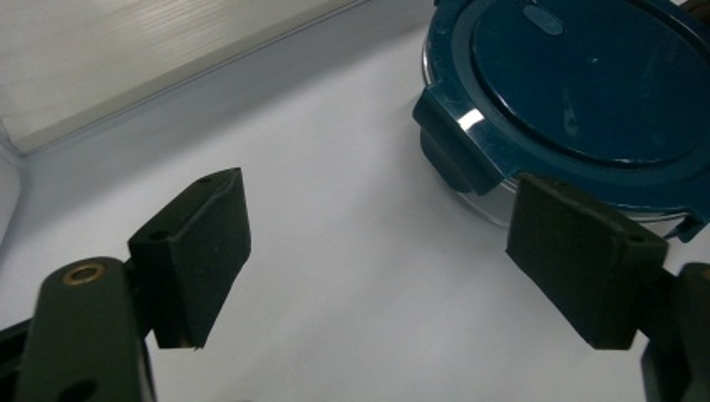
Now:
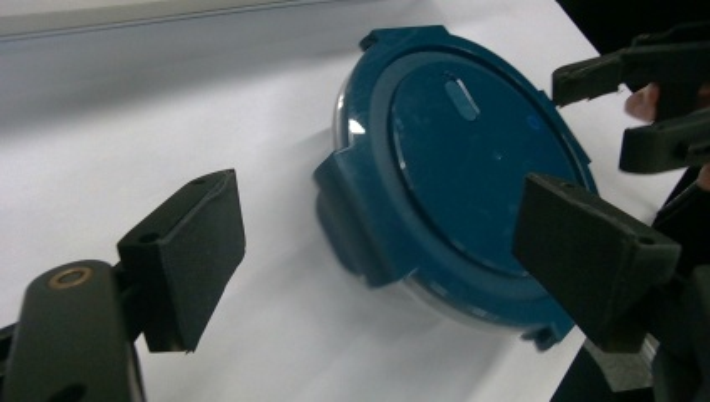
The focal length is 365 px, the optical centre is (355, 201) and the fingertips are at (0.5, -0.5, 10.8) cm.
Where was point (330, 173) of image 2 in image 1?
[426, 106]
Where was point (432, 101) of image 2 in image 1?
[512, 27]
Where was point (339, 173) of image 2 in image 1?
[432, 103]
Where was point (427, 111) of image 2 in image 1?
[509, 36]
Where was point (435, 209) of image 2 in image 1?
[531, 116]
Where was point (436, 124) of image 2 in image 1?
[519, 46]
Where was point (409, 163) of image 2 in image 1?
[496, 82]
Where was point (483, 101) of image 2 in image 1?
[568, 14]
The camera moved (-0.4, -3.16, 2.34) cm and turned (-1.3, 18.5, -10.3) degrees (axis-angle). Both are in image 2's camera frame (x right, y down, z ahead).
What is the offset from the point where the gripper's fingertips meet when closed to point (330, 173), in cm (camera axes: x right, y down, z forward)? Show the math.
In image 1: (426, 106)
Lens distortion: small
With the camera's turn undone = (426, 106) rotated by (1.3, -18.5, 10.3) degrees = (324, 102)
Shift in y = 102 - 173 = -71 px
Pixels from centre = 102 - 201 = -99 px
Depth = (focal length * move down - pixels from centre * move ahead) / shift = (365 * (-3.16) - (-99) * 2.34) / (-71) = (-1153.4 - (-231.66)) / (-71) = -921.74 / (-71) = 13.0 cm
Right of the camera = (x - centre x) * depth / focal length = (330 - 355) * 13.0 / 365 = -0.9 cm
Down from the camera = (y - centre y) * depth / focal length = (173 - 201) * 13.0 / 365 = -1.0 cm
Offset = (right, down, depth) - fingertips = (-0.9, -1.0, 13.0) - (0.5, -0.5, 10.8) = (-1.4, -0.5, 2.2) cm
Between the fingers? no
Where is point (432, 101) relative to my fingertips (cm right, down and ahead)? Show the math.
In image 1: (512, 27)
Lens distortion: small
With the camera's turn undone = (512, 27) rotated by (1.3, -18.5, 10.3) degrees = (413, 51)
Shift in y = 51 - 101 = -50 px
Pixels from centre = 51 - 201 = -150 px
Depth = (focal length * move down - pixels from centre * move ahead) / shift = (365 * (-3.16) - (-150) * 2.34) / (-50) = (-1153.4 - (-351)) / (-50) = -802.4 / (-50) = 16.0 cm
Right of the camera = (x - centre x) * depth / focal length = (432 - 355) * 16.0 / 365 = 3.4 cm
Down from the camera = (y - centre y) * depth / focal length = (101 - 201) * 16.0 / 365 = -4.4 cm
Offset = (right, down, depth) - fingertips = (3.4, -4.4, 16.0) - (0.5, -0.5, 10.8) = (2.9, -3.9, 5.2) cm
Between the fingers? no
